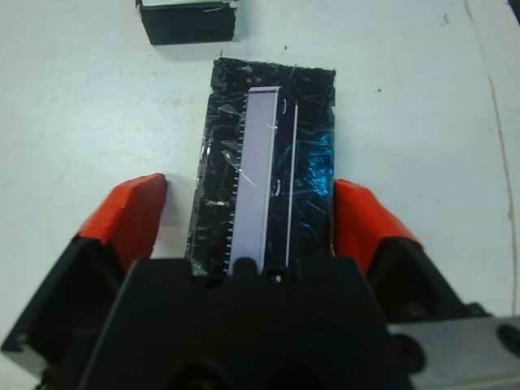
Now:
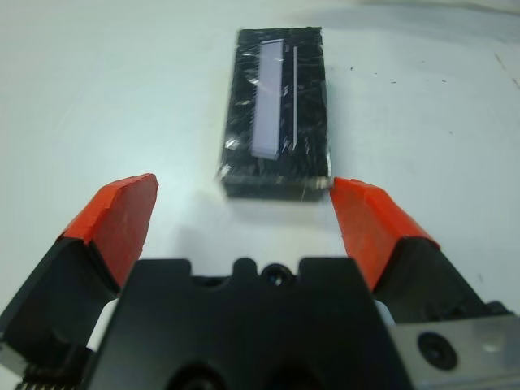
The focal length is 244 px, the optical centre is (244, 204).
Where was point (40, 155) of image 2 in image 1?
out of view
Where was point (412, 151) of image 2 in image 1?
out of view
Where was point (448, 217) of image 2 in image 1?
[354, 46]
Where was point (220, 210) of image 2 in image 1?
[135, 73]
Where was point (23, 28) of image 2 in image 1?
out of view
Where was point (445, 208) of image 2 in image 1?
[352, 38]
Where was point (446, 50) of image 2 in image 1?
out of view
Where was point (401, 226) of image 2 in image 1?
on the gripper
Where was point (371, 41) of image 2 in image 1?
out of view
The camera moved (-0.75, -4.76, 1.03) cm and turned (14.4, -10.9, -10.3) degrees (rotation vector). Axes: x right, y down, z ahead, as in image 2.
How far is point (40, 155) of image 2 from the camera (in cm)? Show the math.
Same point in image 1: out of view, so can't triangulate
Estimated depth: about 19.2 cm
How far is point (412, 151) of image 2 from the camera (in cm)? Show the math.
Same point in image 1: out of view, so can't triangulate
Estimated depth: about 15.2 cm
